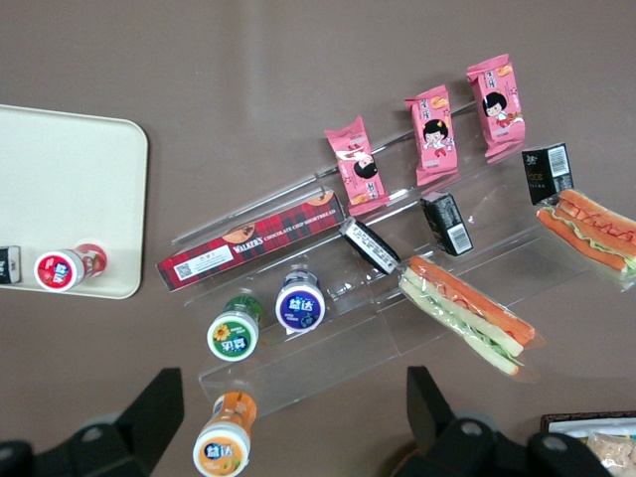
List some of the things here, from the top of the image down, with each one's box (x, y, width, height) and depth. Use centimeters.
- pink snack packet: [467, 55, 59, 102]; 49.6 cm
- pink snack packet: [404, 85, 54, 101]; 49.8 cm
- white tray: [0, 105, 148, 194]; 55.7 cm
- clear plastic display tray: [174, 105, 412, 310]; 59.9 cm
- pink snack packet: [324, 116, 65, 101]; 50.1 cm
- black small box: [522, 143, 52, 62]; 44.3 cm
- wrapped sandwich: [538, 189, 98, 89]; 37.1 cm
- red plaid cookie box: [157, 191, 187, 100]; 46.8 cm
- black small box: [420, 193, 53, 63]; 43.8 cm
- wrapped sandwich: [399, 256, 138, 120]; 36.0 cm

